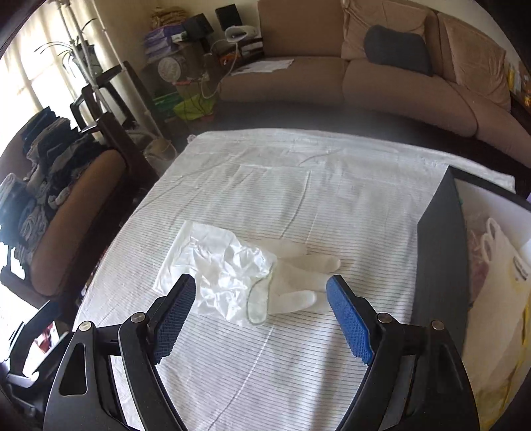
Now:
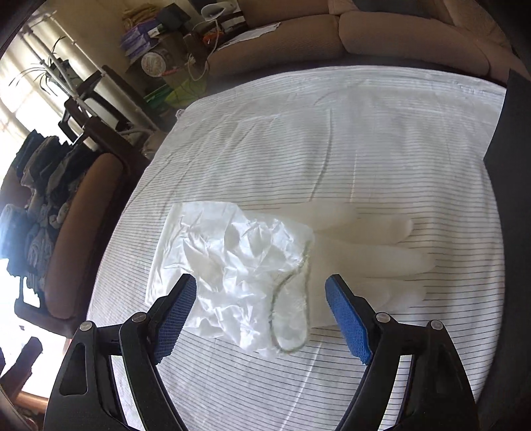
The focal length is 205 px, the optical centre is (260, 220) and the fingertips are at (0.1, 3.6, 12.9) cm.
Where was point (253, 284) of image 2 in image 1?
[240, 280]
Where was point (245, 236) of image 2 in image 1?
[238, 254]
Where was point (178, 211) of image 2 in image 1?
[189, 228]
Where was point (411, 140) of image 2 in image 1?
[361, 205]
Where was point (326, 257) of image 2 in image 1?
[283, 273]
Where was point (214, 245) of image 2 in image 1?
[215, 256]
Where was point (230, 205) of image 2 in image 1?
[229, 233]
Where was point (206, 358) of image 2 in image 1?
[198, 331]
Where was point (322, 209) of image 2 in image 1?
[285, 245]
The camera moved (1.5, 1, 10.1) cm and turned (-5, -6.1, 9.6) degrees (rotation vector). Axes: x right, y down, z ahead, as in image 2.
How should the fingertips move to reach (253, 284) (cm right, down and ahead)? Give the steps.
Same point in image 1: (240, 280)
Lens distortion: small
With the camera's turn undone = (240, 280) rotated by (5, 6.1, -9.6) degrees = (271, 262)
Shift in y = 262 - 284 = -22 px
Pixels from centre = 262 - 220 = 42 px
Depth = (focal length × move down - pixels from centre × move ahead) / shift = (205 × 1 - 42 × 10.1) / (-22) = (205 - 424.2) / (-22) = -219.2 / (-22) = 10.0 cm
Right of the camera = (x - centre x) × depth / focal length = (253 - 260) × 10.0 / 205 = -0.3 cm
Down from the camera = (y - centre y) × depth / focal length = (284 - 220) × 10.0 / 205 = 3.1 cm
From the fingertips = (right, down, depth) - fingertips = (-0.3, 3.1, 10.0) - (0.1, 3.6, 12.9) = (-0.4, -0.5, -2.9) cm
If I closed now, would that point be between the fingertips? maybe
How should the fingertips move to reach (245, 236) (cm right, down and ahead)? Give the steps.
Same point in image 1: (238, 254)
Lens distortion: small
With the camera's turn undone = (238, 254) rotated by (5, 6.1, -9.6) degrees = (264, 237)
Shift in x = 264 - 245 = 19 px
Pixels from centre = 264 - 260 = 4 px
Depth = (focal length × move right - pixels from centre × move ahead) / shift = (205 × 1.5 - 4 × 10.1) / 19 = (307.5 - 40.4) / 19 = 267.1 / 19 = 14.1 cm
Right of the camera = (x - centre x) × depth / focal length = (245 - 260) × 14.1 / 205 = -1.0 cm
Down from the camera = (y - centre y) × depth / focal length = (236 - 220) × 14.1 / 205 = 1.1 cm
From the fingertips = (right, down, depth) - fingertips = (-1.0, 1.1, 14.1) - (0.1, 3.6, 12.9) = (-1.1, -2.5, 1.2) cm
If I closed now, would that point be between the fingertips? no
